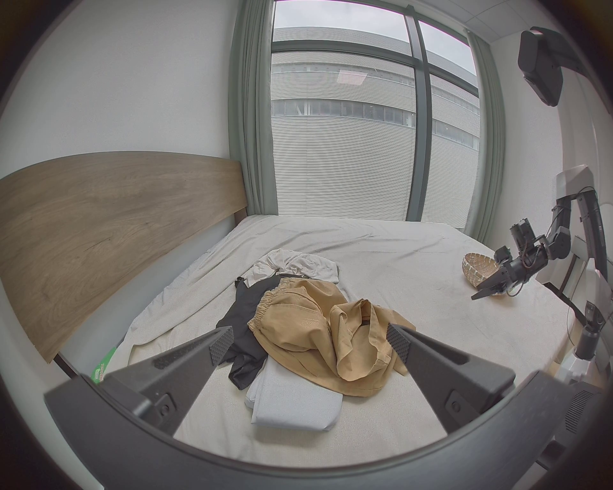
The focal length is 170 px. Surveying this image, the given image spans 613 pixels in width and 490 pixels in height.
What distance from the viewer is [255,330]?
1.047ft

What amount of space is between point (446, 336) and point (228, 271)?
0.76 metres

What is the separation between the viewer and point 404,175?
1392mm

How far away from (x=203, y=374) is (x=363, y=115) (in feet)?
5.73

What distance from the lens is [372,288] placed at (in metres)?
0.54

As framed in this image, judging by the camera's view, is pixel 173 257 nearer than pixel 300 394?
No

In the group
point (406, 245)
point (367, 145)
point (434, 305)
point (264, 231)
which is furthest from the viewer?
point (367, 145)

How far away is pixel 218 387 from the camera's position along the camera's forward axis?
0.742 feet

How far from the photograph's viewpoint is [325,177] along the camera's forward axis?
4.607 ft

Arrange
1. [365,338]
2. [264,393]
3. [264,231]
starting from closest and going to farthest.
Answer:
[264,393], [365,338], [264,231]

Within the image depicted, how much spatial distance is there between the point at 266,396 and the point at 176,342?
26.9 cm

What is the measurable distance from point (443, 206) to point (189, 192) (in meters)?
2.08

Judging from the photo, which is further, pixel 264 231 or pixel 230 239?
pixel 264 231

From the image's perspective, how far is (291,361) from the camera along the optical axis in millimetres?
275

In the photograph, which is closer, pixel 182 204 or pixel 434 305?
pixel 434 305

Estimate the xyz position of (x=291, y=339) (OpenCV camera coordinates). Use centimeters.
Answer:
(-2.5, 16.6, 26.9)

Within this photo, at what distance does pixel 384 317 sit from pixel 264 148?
4.380 feet

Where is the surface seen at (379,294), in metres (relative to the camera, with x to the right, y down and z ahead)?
(0.245, 0.161, 0.514)

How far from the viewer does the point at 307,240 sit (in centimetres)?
91.0

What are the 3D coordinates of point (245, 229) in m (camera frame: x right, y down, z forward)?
(-0.401, -0.110, 1.045)

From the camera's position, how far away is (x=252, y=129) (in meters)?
1.08

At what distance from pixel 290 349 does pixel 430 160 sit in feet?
5.96

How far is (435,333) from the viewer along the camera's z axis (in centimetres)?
34.8
